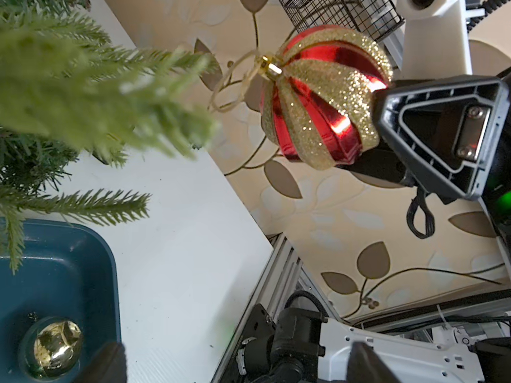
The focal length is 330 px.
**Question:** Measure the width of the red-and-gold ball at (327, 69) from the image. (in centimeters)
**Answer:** 5.7 centimeters

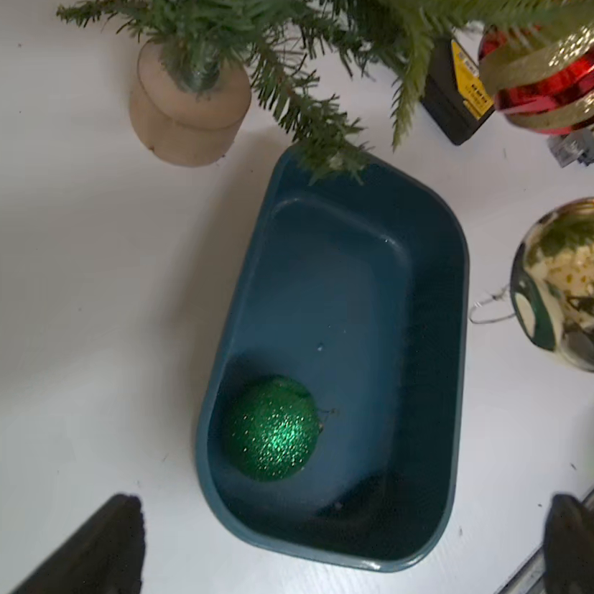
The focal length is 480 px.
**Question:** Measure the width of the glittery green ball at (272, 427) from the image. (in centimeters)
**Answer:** 5.3 centimeters

